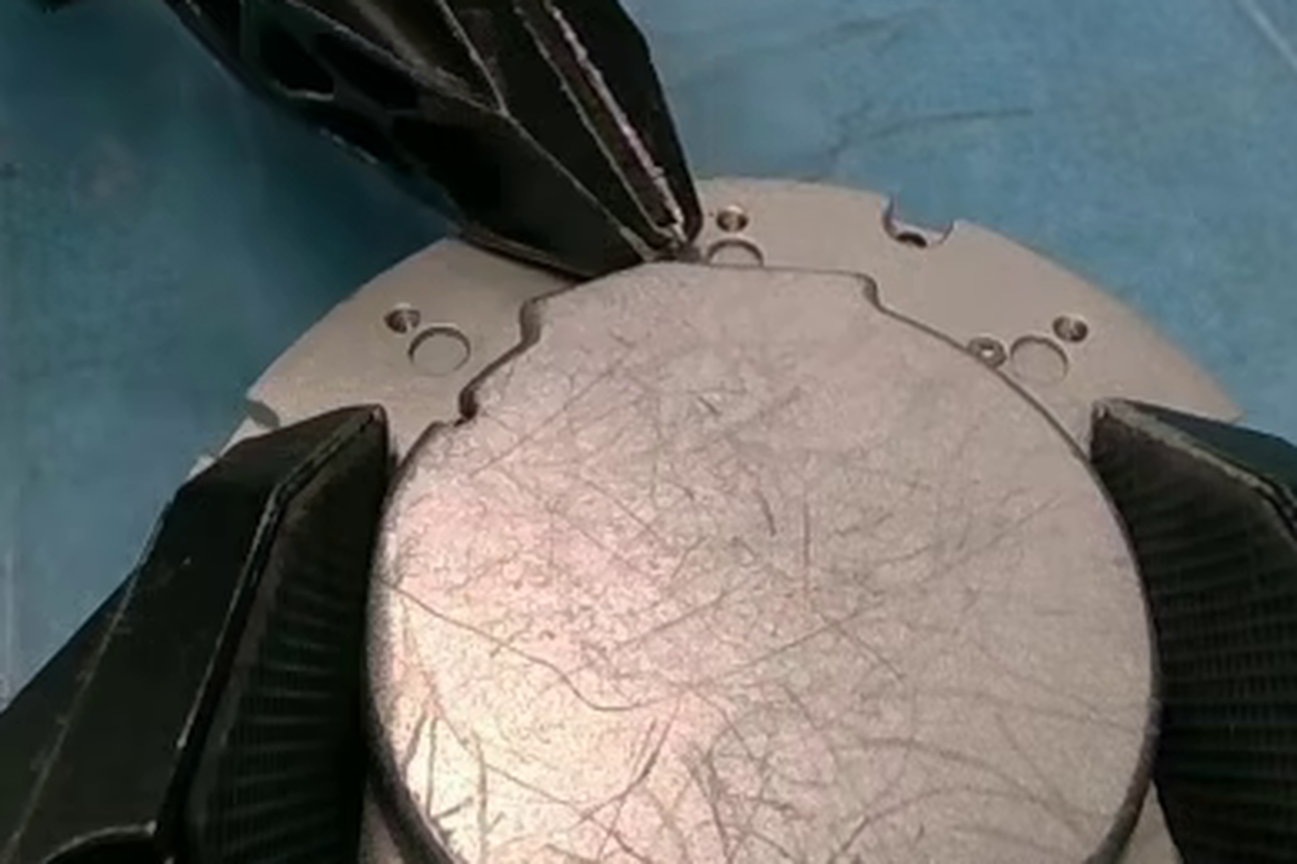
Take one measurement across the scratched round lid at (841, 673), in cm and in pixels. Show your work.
Real size ≈ 4.8 cm
Opposite edges: (371, 673), (1151, 673)
Size in the image = 1151 - 371 = 780 px
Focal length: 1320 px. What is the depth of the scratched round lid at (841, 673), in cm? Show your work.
Depth = focal length × real size / size in the image = 1320 × 4.8 / 780 = 8.1 cm
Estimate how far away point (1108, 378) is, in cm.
10.5
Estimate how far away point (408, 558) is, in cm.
8.8
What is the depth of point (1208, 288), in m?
0.164
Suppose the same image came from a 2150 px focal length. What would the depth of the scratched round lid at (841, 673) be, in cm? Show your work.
Depth = focal length × real size / size in the image = 2150 × 4.8 / 780 = 13.2 cm
